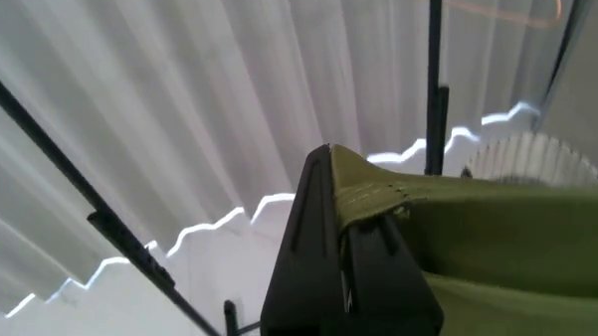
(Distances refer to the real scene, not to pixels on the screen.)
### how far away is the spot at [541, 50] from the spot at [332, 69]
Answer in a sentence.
Going straight from the spot at [332, 69] to the spot at [541, 50] covers 1.04m.

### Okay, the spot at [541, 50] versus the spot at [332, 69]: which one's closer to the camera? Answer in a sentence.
Between the spot at [541, 50] and the spot at [332, 69], the one closer to the camera is the spot at [332, 69].

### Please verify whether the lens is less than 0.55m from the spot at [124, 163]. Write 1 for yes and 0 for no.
0

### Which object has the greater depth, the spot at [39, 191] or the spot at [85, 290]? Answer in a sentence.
In this photo, of the spot at [39, 191] and the spot at [85, 290], the more distant one is the spot at [85, 290].

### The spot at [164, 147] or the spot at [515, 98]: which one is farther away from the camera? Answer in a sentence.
In this photo, of the spot at [164, 147] and the spot at [515, 98], the more distant one is the spot at [515, 98].

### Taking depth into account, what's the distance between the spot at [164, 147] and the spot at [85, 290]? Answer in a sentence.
Between the spot at [164, 147] and the spot at [85, 290], the distance is 0.79m.

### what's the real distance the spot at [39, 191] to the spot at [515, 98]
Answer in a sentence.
A string stretched from the spot at [39, 191] to the spot at [515, 98] would measure 2.19m.

